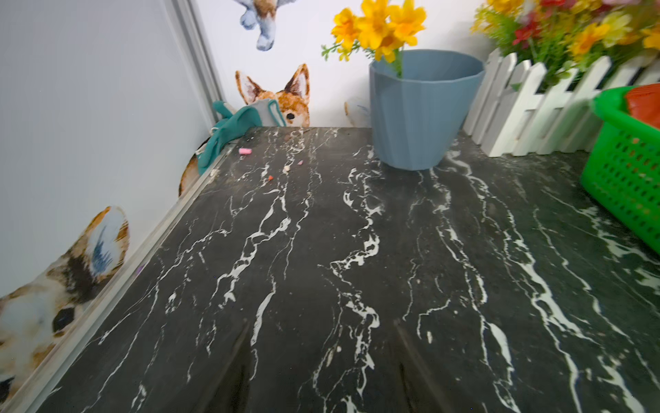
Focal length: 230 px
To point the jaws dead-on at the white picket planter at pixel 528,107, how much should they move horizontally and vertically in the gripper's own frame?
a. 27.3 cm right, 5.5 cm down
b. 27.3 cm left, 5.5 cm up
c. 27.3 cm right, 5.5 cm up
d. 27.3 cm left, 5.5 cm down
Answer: c
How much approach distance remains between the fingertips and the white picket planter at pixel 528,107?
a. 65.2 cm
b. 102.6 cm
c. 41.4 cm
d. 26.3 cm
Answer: d
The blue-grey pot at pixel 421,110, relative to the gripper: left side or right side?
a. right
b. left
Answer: a
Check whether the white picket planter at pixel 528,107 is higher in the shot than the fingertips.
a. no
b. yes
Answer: b
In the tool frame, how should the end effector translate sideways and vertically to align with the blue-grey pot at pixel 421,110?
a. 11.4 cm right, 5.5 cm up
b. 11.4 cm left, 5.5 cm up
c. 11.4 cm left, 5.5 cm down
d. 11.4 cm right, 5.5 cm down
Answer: a
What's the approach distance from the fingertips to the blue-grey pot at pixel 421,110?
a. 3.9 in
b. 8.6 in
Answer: b
